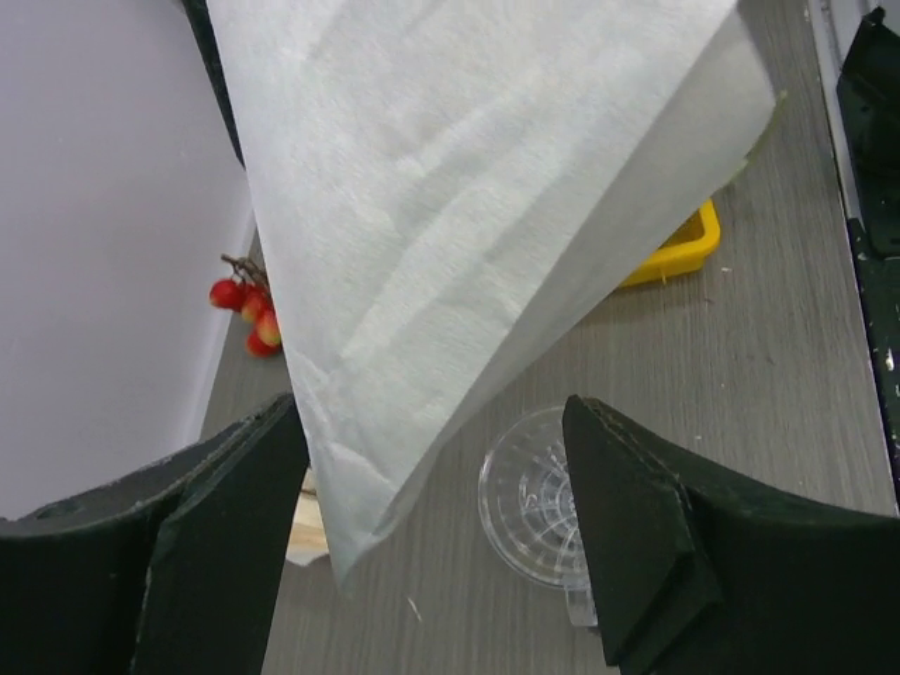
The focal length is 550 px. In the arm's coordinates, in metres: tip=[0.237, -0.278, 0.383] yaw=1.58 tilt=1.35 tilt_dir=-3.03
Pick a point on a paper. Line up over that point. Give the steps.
Paper: pixel (467, 168)
Where the gripper would land: (438, 407)
Gap right in the picture ≈ 0.036 m
Gap up in the picture ≈ 0.019 m
Picture right, in the arm's axes = (cos(yaw), sin(yaw)) = (cos(1.58), sin(1.58)) = (-0.009, 1.000)
Picture up, in the arm's axes = (-sin(yaw), cos(yaw)) = (-1.000, -0.009)
Move = gap right × picture right + gap up × picture up = 0.036 × (-0.009, 1.000) + 0.019 × (-1.000, -0.009) = (-0.019, 0.036) m
Target = tip + move = (0.237, -0.278) + (-0.019, 0.036) = (0.218, -0.242) m
Distance to move = √((-0.019)² + 0.036²) = 0.041 m
Lined up before moving (within 0.02 m)? 0.041 ≥ 0.02, so no
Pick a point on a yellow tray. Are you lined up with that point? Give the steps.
Yellow tray: pixel (689, 246)
Where the gripper would land: (438, 407)
Gap right in the picture ≈ 0.085 m
Gap up in the picture ≈ 0.221 m
Picture right, in the arm's axes = (cos(yaw), sin(yaw)) = (cos(1.58), sin(1.58)) = (-0.009, 1.000)
Picture up, in the arm's axes = (-sin(yaw), cos(yaw)) = (-1.000, -0.009)
Move = gap right × picture right + gap up × picture up = 0.085 × (-0.009, 1.000) + 0.221 × (-1.000, -0.009) = (-0.222, 0.083) m
Target = tip + move = (0.237, -0.278) + (-0.222, 0.083) = (0.015, -0.195) m
Distance to move = √((-0.222)² + 0.083²) = 0.237 m
Lined up (within 0.02 m)? 0.237 ≥ 0.02, so no
